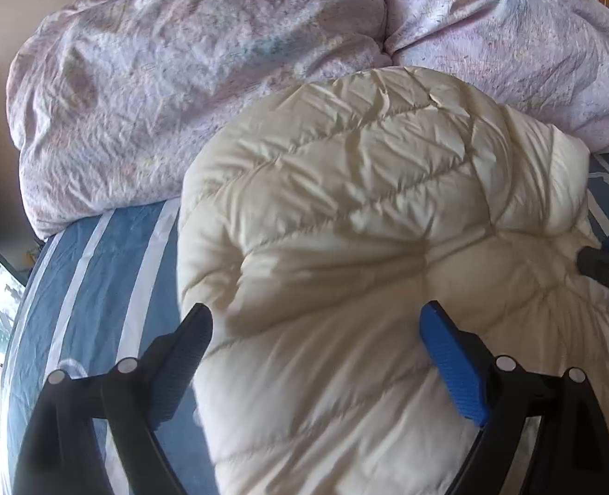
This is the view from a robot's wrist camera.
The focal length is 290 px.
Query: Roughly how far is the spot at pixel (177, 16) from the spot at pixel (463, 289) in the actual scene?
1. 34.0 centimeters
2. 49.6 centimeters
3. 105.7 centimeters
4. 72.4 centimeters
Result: 1
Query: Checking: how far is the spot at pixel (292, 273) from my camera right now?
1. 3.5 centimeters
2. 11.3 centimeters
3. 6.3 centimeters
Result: 2
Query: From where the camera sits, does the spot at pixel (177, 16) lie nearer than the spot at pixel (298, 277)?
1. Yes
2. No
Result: 2
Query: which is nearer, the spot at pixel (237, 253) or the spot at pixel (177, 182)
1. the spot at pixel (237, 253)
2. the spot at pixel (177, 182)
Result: 1
